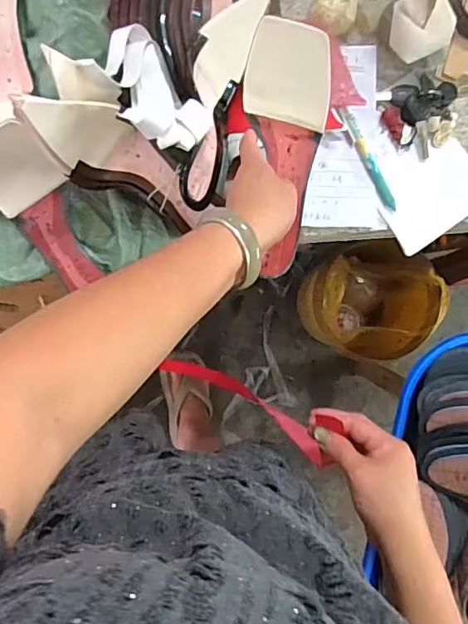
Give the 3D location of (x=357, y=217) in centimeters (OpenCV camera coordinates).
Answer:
(14.2, -10.8, 57.7)

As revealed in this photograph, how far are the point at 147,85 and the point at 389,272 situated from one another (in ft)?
2.750

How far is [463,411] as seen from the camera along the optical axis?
65.5 cm

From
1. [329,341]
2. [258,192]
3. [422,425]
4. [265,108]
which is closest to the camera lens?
[258,192]

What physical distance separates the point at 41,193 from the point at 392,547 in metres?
0.500

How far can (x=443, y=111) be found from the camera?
1.922ft

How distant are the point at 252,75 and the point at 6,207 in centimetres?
30.4

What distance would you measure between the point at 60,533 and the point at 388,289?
104.7cm

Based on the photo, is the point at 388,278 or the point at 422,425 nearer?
the point at 422,425

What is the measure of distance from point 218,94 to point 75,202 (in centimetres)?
20.6

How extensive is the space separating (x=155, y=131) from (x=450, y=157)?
1.186ft

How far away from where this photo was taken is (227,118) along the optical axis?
1.931 feet

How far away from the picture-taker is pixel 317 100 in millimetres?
496

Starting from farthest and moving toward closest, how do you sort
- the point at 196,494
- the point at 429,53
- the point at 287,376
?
the point at 287,376
the point at 429,53
the point at 196,494

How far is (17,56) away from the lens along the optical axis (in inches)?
22.40

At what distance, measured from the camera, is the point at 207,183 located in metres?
0.508

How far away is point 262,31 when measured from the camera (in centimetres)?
45.9

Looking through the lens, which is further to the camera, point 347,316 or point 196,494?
point 347,316

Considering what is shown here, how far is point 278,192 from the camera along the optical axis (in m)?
0.437

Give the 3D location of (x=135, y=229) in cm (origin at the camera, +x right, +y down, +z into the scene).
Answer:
(-11.5, -9.7, 58.9)

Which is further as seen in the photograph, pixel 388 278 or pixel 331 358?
pixel 331 358

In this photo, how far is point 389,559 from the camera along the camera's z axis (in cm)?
40.0

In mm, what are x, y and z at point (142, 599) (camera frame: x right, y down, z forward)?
(-32, 100, 175)
